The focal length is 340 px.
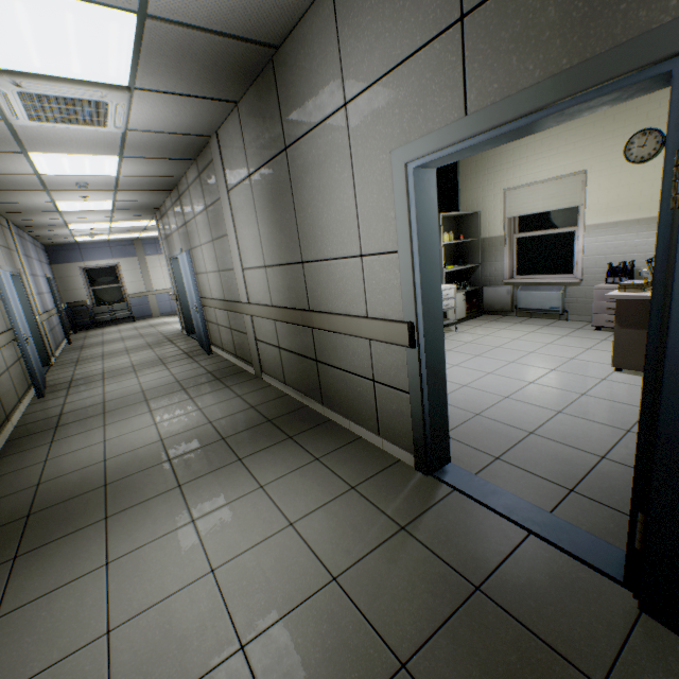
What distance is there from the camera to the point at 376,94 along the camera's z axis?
2.06 meters

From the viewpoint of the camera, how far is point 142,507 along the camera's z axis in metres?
2.53

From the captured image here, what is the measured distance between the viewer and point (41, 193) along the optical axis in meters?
5.89

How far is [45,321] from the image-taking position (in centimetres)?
831

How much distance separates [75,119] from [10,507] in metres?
3.57

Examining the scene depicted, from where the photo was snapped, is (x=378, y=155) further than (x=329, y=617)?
Yes

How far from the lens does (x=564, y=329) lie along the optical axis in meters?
5.56

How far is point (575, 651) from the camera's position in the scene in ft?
4.42

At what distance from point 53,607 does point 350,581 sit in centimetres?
160

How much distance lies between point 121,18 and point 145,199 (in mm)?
5898

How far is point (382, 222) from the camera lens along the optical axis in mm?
2275

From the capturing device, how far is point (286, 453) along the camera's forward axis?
3.00 metres

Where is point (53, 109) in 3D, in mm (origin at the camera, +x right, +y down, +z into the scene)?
(-2619, -2104, 3109)

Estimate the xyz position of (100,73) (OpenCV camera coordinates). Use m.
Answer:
(-1.95, -2.16, 2.76)

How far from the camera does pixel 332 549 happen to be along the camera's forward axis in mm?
1961

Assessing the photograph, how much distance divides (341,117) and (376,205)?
2.26 ft

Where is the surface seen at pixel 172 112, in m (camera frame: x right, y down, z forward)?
(-1.76, -2.39, 3.58)

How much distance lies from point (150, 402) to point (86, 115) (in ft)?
10.9

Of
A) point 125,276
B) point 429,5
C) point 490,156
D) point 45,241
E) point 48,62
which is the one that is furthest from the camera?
point 125,276

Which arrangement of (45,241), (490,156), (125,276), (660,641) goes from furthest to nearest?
(125,276), (45,241), (490,156), (660,641)

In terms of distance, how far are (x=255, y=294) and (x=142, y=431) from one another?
2.08 m

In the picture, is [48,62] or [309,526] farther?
[48,62]

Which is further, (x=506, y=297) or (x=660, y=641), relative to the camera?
(x=506, y=297)
